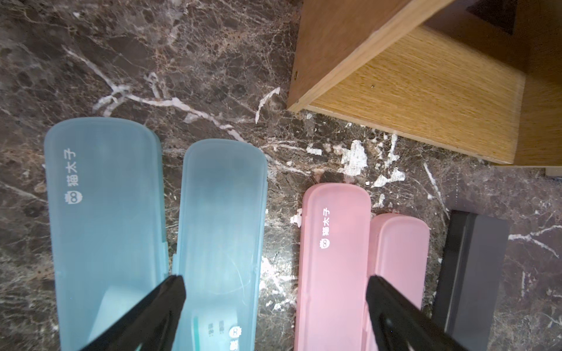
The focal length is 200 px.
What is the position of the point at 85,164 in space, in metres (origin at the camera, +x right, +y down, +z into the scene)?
(-0.142, -0.007, 0.148)

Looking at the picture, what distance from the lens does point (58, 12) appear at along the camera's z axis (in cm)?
15.6

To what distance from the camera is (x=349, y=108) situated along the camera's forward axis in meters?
0.197

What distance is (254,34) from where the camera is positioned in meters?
0.193

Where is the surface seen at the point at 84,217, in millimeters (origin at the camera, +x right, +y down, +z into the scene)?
(-145, 31, 150)

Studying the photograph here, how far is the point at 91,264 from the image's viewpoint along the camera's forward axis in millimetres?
153

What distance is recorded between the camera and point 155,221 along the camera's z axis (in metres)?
0.166

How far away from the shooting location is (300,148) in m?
0.210

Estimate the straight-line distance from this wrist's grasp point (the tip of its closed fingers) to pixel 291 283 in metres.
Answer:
0.135

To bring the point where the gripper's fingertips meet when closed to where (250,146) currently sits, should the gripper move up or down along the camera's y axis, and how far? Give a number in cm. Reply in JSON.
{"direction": "up", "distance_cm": 7.4}

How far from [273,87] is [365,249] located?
0.617ft

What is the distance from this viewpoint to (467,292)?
0.245m

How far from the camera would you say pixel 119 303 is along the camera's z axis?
0.520 ft

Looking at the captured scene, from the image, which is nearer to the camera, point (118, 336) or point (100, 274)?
point (118, 336)

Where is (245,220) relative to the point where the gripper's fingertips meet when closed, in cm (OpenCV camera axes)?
(-2.7, -1.1, 8.6)

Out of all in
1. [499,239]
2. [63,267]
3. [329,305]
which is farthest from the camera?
[499,239]

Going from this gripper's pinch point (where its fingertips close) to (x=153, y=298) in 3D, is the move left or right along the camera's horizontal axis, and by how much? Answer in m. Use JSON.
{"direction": "left", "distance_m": 0.047}

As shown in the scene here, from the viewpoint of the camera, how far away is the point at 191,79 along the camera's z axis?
181 mm

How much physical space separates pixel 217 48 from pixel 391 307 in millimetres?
218

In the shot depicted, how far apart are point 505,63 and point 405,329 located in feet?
1.164

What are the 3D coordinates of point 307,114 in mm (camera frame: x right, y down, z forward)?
(35, -60, 210)

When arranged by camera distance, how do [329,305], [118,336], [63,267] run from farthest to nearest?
[329,305]
[63,267]
[118,336]

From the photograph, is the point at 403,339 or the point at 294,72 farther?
the point at 294,72

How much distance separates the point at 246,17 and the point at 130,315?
8.89 inches

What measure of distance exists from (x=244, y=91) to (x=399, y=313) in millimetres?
190

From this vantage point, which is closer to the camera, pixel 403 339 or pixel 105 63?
pixel 403 339

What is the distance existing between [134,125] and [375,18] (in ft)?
0.571
